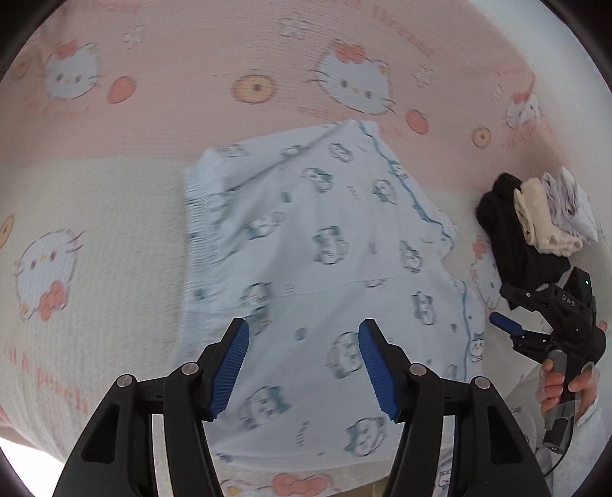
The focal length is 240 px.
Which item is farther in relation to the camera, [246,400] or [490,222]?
[490,222]

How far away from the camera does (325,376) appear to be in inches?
7.25

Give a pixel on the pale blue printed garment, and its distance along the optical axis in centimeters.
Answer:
[325, 267], 21.4 centimeters

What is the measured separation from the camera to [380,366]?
0.083 metres

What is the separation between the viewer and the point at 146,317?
0.167 m

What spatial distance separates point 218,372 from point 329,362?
5.38 inches

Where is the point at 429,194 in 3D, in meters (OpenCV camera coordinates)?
(0.204, -0.104, 0.332)

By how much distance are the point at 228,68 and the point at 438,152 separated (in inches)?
17.29

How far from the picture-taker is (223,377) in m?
0.077

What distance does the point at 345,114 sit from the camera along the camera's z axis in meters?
0.356

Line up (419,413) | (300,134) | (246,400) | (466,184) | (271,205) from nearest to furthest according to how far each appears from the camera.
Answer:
(419,413), (246,400), (271,205), (300,134), (466,184)

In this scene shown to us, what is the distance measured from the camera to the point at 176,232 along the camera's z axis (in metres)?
0.207

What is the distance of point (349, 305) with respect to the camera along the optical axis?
0.693ft

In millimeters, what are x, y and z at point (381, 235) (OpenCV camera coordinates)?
(88, -26, 257)

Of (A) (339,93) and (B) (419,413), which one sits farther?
(A) (339,93)

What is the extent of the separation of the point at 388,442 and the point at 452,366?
117 mm

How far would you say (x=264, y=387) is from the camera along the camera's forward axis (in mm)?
169

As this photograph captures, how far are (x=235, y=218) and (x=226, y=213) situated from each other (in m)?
0.010
